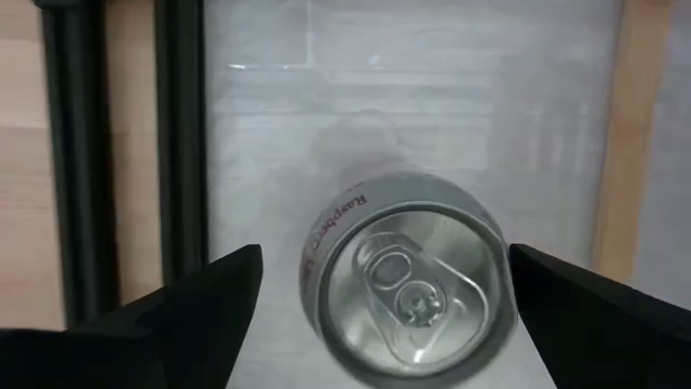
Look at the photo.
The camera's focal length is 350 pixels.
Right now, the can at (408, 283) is 1.2 centimetres from the gripper tips.
